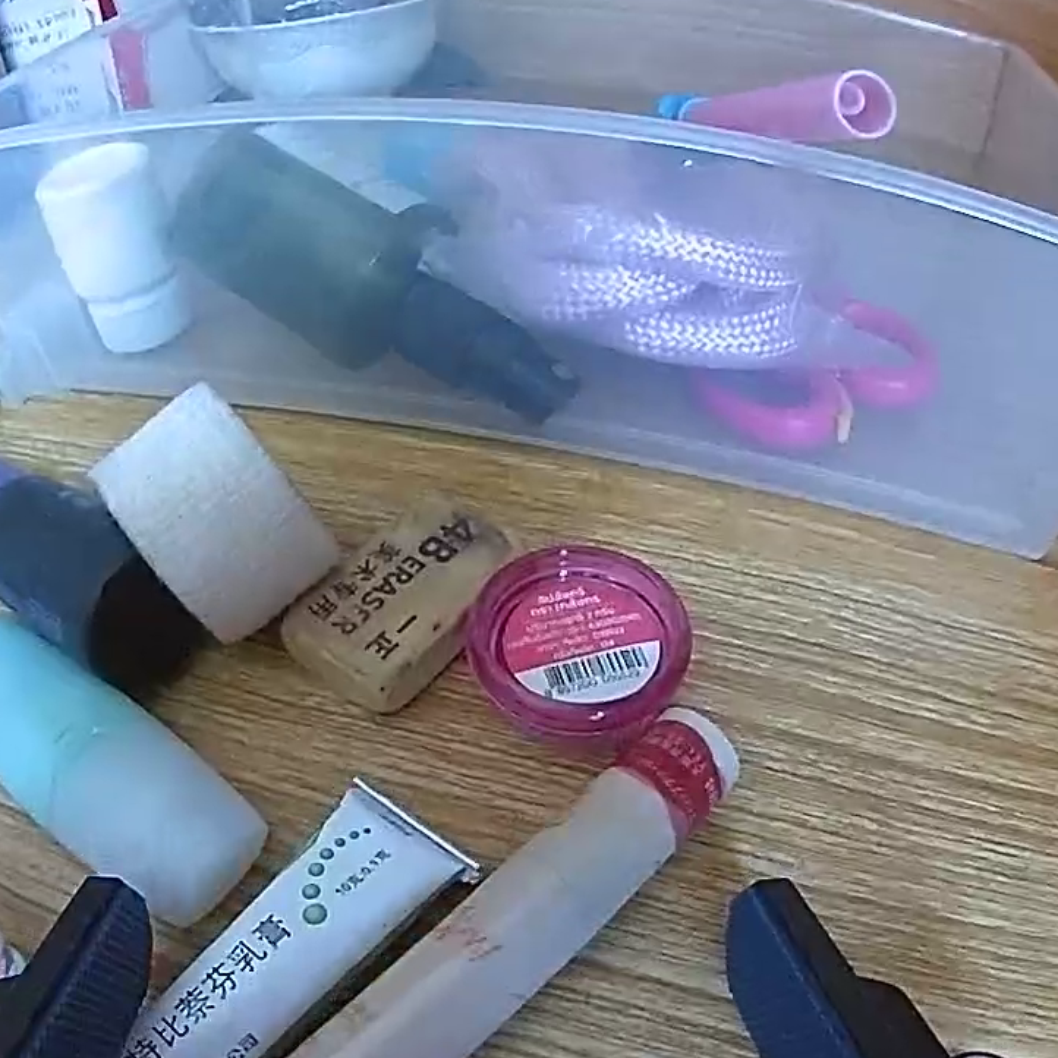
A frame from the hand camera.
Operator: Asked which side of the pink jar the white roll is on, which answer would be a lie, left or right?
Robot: right
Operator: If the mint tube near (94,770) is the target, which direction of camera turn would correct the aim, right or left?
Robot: left
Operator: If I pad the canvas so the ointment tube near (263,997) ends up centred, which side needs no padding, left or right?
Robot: right
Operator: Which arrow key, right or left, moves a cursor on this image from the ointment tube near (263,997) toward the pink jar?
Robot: right
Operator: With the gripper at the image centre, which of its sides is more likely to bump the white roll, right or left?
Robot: left
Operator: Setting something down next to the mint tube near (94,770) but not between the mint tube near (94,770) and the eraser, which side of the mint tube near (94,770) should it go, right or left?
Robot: left
